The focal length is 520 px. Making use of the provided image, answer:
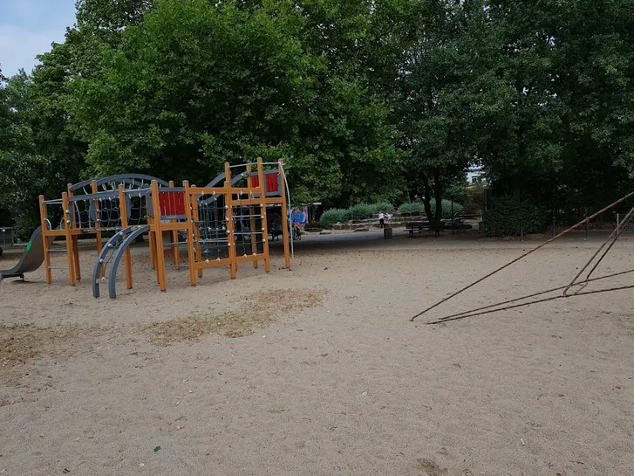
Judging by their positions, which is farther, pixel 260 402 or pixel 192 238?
pixel 192 238

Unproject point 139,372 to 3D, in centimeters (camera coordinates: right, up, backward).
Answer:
(-171, -129, -498)

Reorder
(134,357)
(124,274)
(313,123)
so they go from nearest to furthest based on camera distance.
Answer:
(134,357) → (124,274) → (313,123)

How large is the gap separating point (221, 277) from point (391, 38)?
1285cm

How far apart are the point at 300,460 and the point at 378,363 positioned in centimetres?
195

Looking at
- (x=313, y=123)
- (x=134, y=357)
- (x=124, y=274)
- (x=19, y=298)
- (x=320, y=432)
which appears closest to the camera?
(x=320, y=432)

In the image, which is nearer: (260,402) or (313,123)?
(260,402)

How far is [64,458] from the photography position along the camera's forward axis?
3.23 m

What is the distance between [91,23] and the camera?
19.5 metres

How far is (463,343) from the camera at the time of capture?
18.0ft

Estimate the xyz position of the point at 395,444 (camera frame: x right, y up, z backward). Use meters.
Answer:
(0.49, -1.28, -3.24)

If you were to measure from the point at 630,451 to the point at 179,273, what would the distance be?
37.3 feet

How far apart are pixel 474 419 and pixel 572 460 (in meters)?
0.70

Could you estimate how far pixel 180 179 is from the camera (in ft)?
56.0

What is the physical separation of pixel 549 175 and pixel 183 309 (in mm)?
16407

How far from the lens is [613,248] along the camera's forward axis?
1502cm

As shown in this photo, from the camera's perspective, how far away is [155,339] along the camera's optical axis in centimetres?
627

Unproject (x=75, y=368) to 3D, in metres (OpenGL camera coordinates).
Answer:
(-2.44, -1.31, -5.21)

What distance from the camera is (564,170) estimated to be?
823 inches

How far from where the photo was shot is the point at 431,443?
127 inches

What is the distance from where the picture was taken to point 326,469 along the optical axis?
2967mm

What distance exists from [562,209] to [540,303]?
16225mm

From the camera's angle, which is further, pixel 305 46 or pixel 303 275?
pixel 305 46
